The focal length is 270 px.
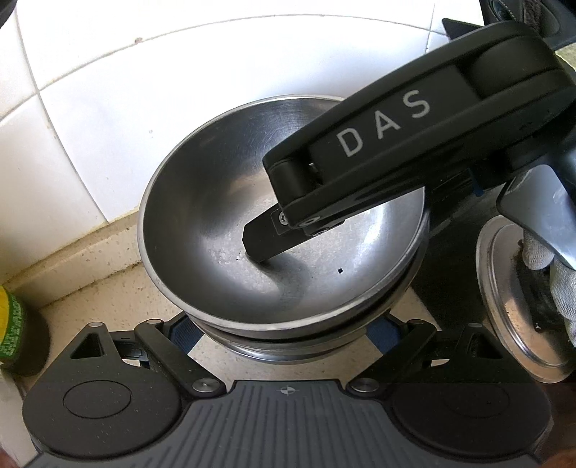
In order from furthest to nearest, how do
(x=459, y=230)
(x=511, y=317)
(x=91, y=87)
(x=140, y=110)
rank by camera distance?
(x=459, y=230) → (x=511, y=317) → (x=140, y=110) → (x=91, y=87)

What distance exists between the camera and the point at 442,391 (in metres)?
0.051

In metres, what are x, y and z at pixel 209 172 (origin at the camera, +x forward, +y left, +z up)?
(0.124, 0.038, 0.034)

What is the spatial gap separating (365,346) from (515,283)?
0.172m

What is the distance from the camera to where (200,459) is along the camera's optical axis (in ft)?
0.118

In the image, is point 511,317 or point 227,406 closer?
point 227,406

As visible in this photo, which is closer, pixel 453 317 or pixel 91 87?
pixel 91 87

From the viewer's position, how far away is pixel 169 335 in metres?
0.094

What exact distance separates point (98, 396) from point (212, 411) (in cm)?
3.0

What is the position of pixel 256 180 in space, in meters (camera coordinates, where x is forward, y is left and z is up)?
(0.137, 0.016, 0.032)

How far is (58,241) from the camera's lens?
16.8 cm

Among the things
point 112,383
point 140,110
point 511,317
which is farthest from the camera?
point 511,317

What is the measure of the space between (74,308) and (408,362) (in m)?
0.262

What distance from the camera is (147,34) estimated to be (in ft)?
0.340

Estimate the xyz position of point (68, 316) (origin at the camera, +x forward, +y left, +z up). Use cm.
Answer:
(18.2, 20.3, -6.8)

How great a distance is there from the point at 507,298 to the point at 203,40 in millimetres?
314

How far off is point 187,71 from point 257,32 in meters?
0.052

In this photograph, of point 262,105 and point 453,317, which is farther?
point 453,317

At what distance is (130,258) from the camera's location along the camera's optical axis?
207 millimetres

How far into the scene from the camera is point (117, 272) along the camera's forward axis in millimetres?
210

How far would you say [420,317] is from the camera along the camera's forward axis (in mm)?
190

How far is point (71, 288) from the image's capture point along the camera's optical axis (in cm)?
19.0

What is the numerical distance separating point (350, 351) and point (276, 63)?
0.686ft
